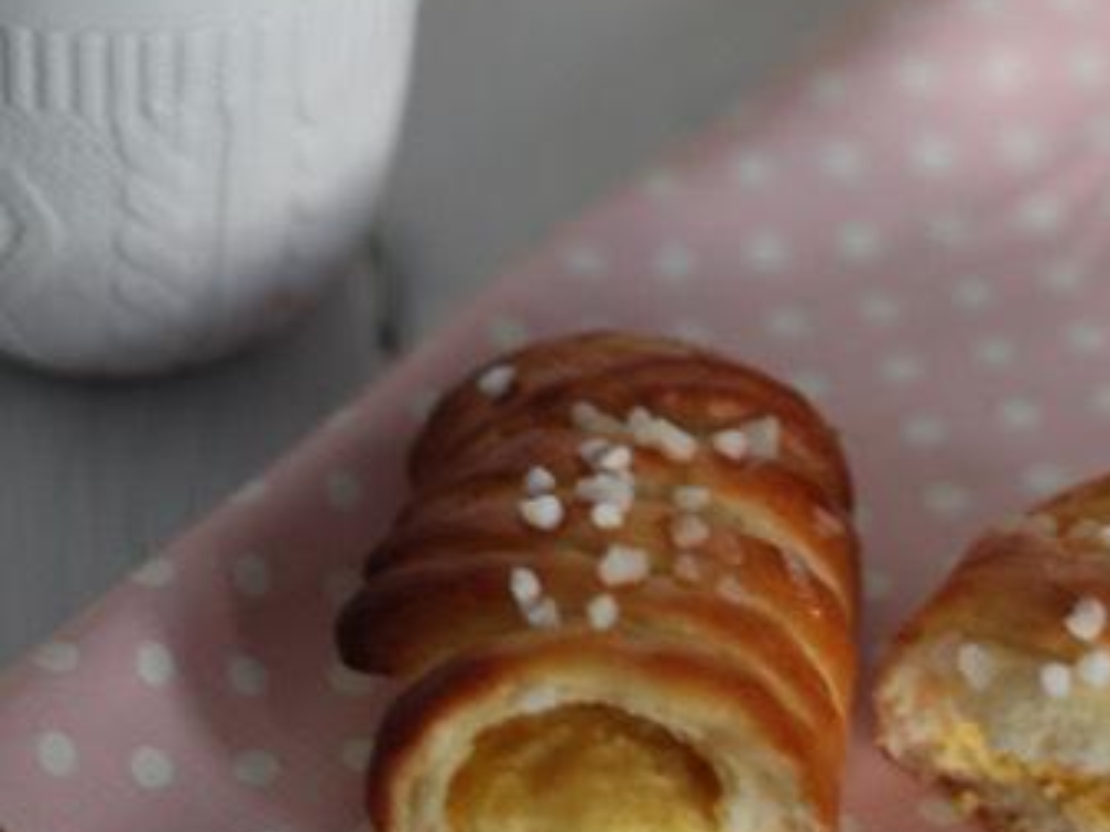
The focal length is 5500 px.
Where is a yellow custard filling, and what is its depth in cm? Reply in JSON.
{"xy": [589, 807], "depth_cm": 74.2}
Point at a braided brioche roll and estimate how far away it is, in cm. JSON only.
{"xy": [612, 632], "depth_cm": 73.7}
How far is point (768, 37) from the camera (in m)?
0.958
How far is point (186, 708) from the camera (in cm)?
77.5
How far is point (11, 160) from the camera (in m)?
0.806
